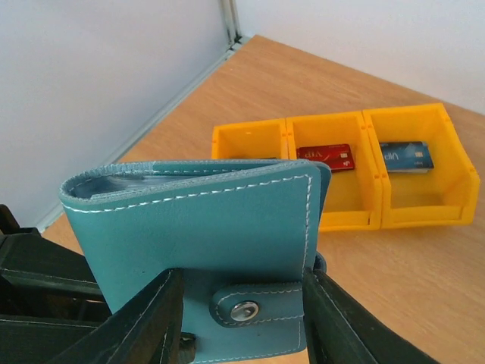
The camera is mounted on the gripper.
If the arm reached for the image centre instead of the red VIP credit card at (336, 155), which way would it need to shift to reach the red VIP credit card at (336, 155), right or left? right
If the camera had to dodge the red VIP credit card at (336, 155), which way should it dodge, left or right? left
